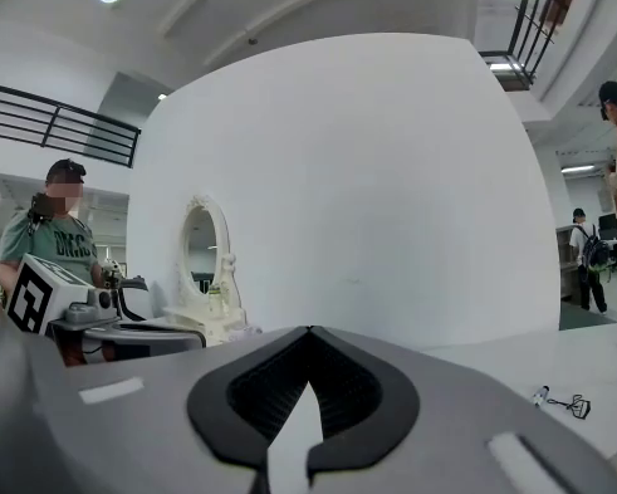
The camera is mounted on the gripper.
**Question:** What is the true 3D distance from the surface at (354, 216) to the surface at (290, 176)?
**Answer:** 36.2 centimeters

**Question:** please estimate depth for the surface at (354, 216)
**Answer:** About 69.9 centimeters from the camera.

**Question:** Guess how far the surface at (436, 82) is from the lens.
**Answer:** Roughly 53.3 centimeters.

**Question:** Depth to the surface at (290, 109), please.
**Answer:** I'd estimate 85.6 centimeters.

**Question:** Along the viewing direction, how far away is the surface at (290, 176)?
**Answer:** That's 84.1 centimeters.

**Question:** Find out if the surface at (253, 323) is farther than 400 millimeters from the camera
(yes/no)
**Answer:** yes

